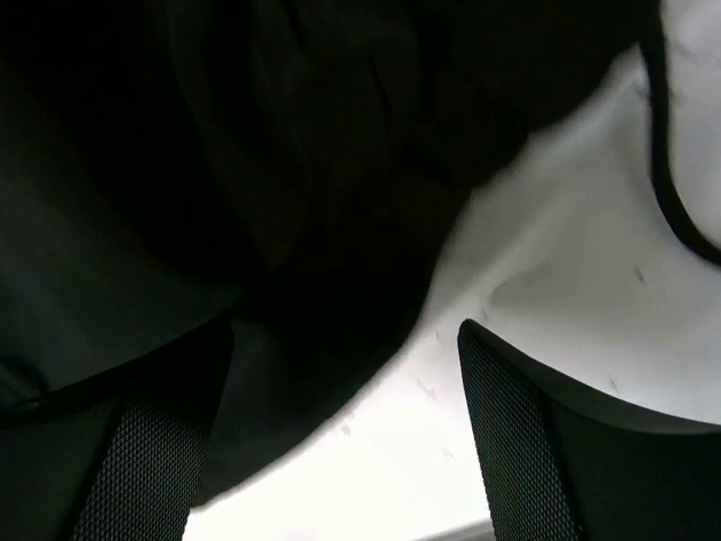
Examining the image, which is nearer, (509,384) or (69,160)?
(509,384)

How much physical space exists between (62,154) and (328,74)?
85 mm

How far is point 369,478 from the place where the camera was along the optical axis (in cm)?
24.8

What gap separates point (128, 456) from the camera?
0.09m

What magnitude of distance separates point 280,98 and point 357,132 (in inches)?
0.88

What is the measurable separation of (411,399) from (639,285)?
0.10m

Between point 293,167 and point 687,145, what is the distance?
10.3cm

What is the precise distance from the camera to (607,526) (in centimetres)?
6.3

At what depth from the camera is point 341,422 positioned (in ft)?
0.72

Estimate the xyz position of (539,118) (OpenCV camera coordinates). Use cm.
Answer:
(4.7, -4.0, 11.7)

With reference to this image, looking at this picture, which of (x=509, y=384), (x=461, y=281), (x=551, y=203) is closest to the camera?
(x=509, y=384)

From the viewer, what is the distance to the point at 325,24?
108 mm

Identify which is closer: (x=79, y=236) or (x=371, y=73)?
(x=371, y=73)

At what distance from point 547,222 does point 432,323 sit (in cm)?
5.8

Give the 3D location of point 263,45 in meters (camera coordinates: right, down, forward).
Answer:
(-0.025, -0.058, 0.114)

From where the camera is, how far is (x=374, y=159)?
125mm

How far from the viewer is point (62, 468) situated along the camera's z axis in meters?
0.07

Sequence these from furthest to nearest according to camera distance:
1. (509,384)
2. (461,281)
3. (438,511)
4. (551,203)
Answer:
(438,511)
(461,281)
(551,203)
(509,384)

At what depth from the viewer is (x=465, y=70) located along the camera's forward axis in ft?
0.36

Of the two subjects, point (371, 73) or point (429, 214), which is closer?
point (371, 73)

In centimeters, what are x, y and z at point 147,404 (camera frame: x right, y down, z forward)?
(-4.5, 2.8, 9.2)

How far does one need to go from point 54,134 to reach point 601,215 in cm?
16.2

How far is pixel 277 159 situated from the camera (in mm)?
128
